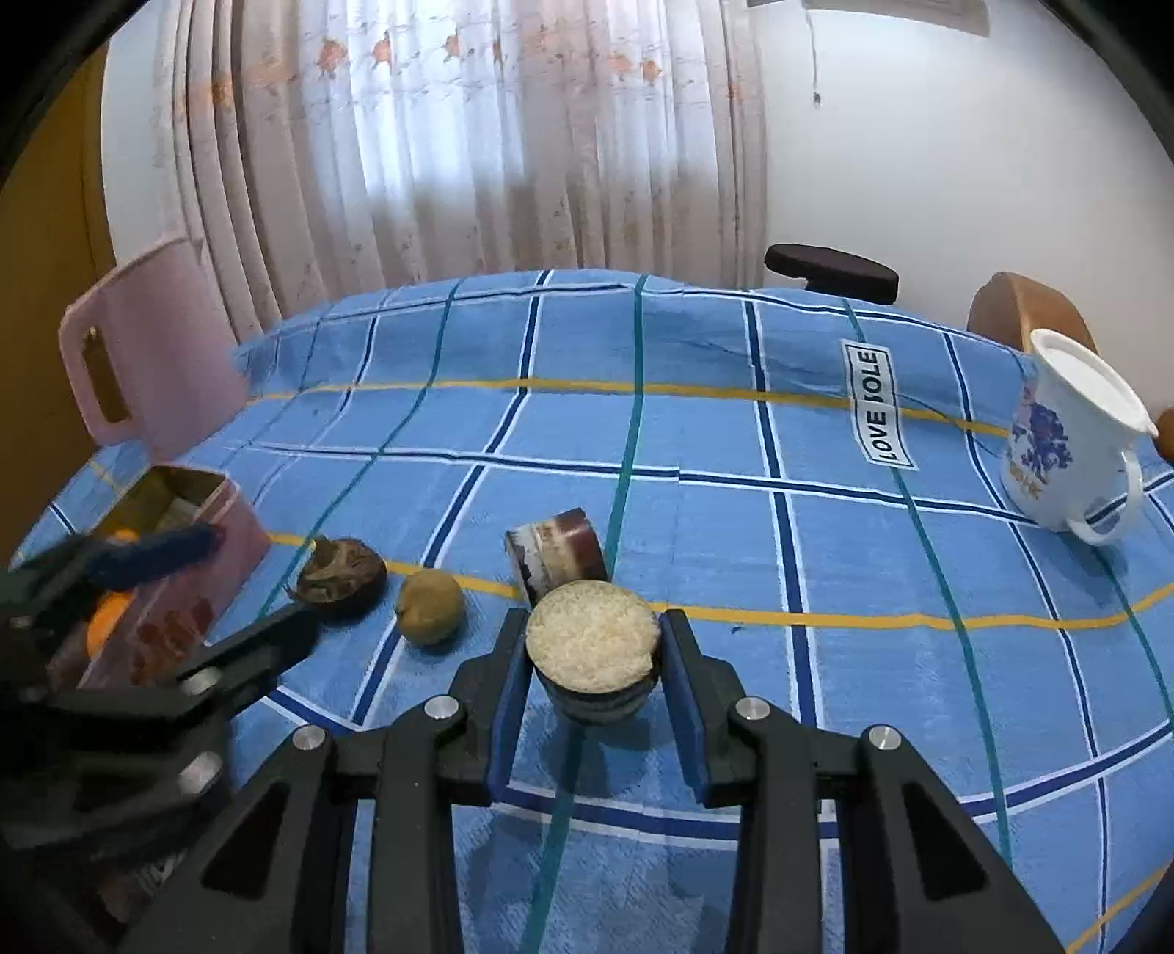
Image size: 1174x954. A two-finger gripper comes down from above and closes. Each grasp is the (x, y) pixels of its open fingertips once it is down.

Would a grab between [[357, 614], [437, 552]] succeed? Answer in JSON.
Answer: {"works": false, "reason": "misses"}

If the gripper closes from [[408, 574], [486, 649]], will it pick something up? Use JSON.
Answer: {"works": true}

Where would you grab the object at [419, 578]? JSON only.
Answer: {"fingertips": [[380, 647], [488, 584]]}

